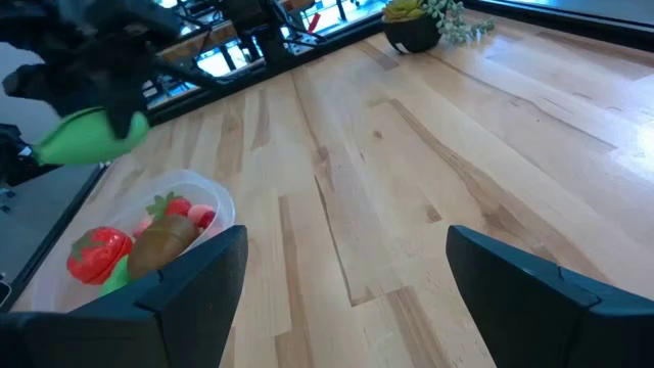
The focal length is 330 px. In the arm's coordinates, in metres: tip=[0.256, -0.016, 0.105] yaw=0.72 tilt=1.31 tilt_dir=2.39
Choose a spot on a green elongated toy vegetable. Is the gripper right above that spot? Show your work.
Green elongated toy vegetable: pixel (83, 142)
Where the gripper would land: below the image
Offset right in the image ≈ -0.206 m
Offset up in the image ≈ 0.150 m
Image right, in the arm's axes = (cos(yaw), sin(yaw)) = (cos(0.72), sin(0.72)) = (0.752, 0.659)
Image up, in the arm's axes = (-sin(yaw), cos(yaw)) = (-0.659, 0.752)
Move = offset right × image right + offset up × image up = -0.206 × (0.752, 0.659) + 0.150 × (-0.659, 0.752) = (-0.254, -0.023) m
Target = tip + move = (0.256, -0.016) + (-0.254, -0.023) = (0.002, -0.039) m
Length of the move = √((-0.254)² + (-0.023)²) = 0.255 m
Lined up (within 0.02 m)? 0.255 ≥ 0.02, so no
